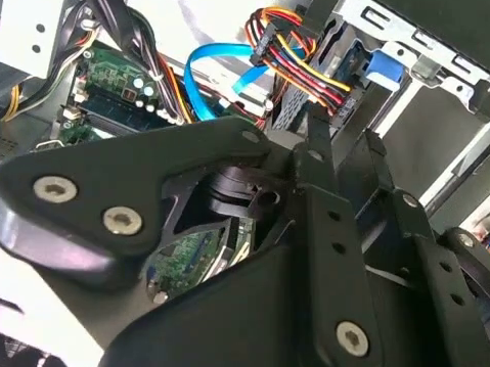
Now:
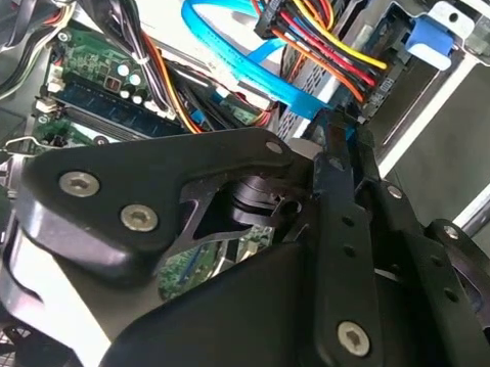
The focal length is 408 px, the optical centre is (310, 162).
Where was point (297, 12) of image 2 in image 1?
[281, 48]
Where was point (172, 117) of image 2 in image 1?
[180, 123]
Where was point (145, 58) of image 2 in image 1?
[160, 75]
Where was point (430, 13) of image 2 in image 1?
[382, 49]
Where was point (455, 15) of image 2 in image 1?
[402, 51]
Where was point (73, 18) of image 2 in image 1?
[96, 39]
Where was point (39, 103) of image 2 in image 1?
[66, 111]
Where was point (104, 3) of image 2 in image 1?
[130, 34]
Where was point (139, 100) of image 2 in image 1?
[152, 109]
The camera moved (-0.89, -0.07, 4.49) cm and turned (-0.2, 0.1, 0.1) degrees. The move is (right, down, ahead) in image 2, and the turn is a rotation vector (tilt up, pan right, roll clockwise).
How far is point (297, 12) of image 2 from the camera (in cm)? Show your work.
Same point in image 1: (281, 48)
Lens distortion: small
Corrected for the turn = (281, 48) rotated by (0.2, -0.1, -0.1) degrees = (280, 47)
Shift in y = 47 − 12 = 35 px
Pixels from centre = 47 − 162 = -115 px
Depth = (focal length × move down − pixels from centre × move ahead) ÷ shift = (408 × (-0.07) − (-115) × 4.49) ÷ 35 = (-28.56 − (-516.35)) ÷ 35 = 487.79 ÷ 35 = 13.9 cm
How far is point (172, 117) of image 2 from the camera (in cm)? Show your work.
Same point in image 1: (180, 123)
Lens distortion: small
Corrected for the turn = (180, 123) rotated by (0.2, -0.1, -0.1) degrees = (179, 122)
Shift in x = 179 − 172 = 7 px, too small to triangulate
Depth by eye ≈ 29.0 cm
